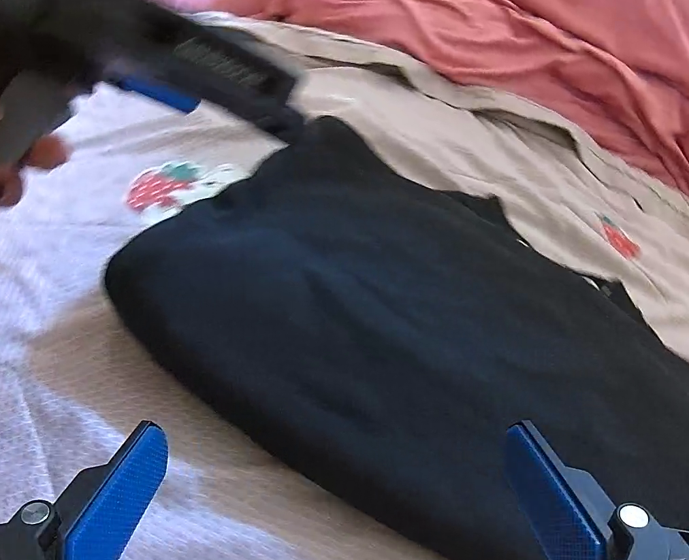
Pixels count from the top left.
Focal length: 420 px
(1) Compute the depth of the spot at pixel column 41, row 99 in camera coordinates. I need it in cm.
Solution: Roughly 9.8 cm from the viewpoint.
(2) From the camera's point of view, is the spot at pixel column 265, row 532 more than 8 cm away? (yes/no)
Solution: yes
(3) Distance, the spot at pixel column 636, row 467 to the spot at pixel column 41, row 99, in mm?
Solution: ~308 mm
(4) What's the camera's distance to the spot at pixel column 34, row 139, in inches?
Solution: Around 4.2 in.
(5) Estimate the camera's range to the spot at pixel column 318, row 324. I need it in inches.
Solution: The depth is 7.2 in.
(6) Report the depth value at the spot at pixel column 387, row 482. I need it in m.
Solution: 0.146 m or so.
